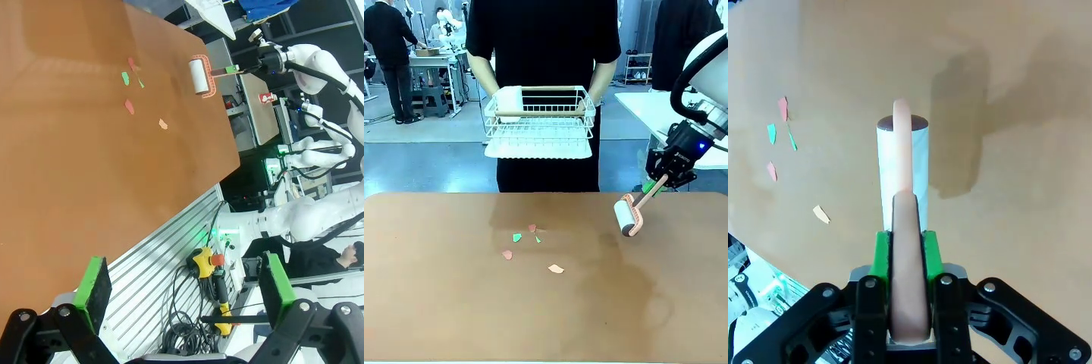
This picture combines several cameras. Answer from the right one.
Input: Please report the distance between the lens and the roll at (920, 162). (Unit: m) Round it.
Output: 0.20 meters
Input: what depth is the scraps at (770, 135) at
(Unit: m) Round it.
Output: 0.42 meters
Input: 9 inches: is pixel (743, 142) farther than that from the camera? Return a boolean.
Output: true
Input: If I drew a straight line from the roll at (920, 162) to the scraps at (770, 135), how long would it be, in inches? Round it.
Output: 13 inches
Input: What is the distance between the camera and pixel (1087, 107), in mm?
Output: 193 millimeters
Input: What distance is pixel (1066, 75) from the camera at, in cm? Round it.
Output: 19 centimeters
